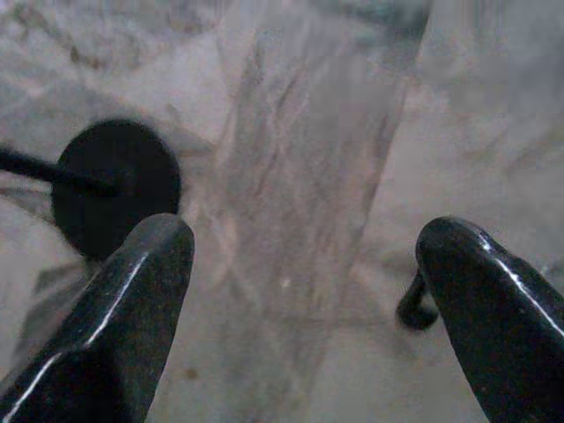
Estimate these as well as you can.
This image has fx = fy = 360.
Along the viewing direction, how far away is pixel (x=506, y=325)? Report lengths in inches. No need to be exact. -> 3 in
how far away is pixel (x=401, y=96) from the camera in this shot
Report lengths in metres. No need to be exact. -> 0.64 m
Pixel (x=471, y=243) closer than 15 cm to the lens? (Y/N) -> Y
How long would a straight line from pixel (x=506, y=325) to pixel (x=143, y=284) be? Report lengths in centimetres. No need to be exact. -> 7 cm
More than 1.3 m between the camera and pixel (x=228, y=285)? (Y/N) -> N
